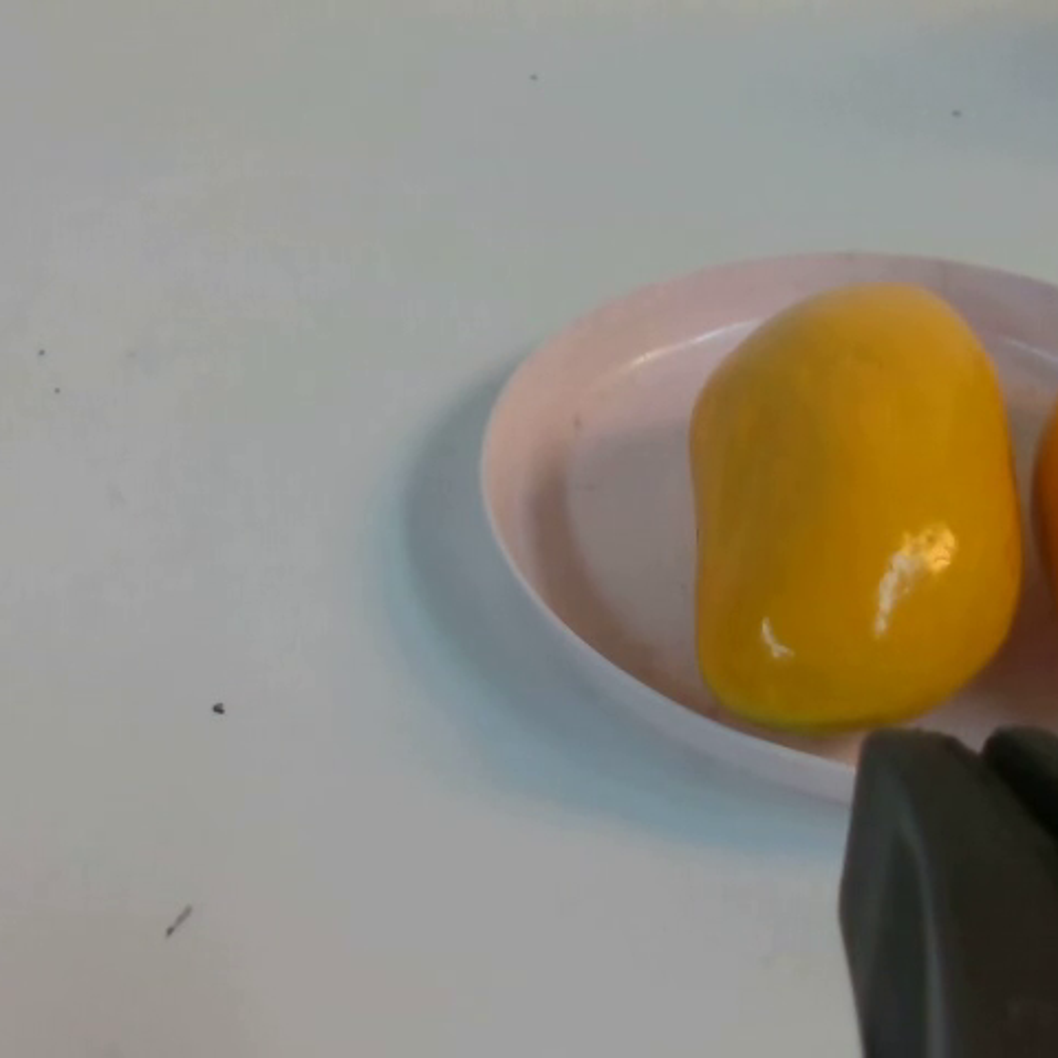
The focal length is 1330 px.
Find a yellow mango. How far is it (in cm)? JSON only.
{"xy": [849, 435], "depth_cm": 25.6}
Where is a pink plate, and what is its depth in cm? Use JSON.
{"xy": [585, 483], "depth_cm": 33.7}
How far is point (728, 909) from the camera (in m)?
0.247
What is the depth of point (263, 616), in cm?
30.9
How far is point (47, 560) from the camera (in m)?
0.327
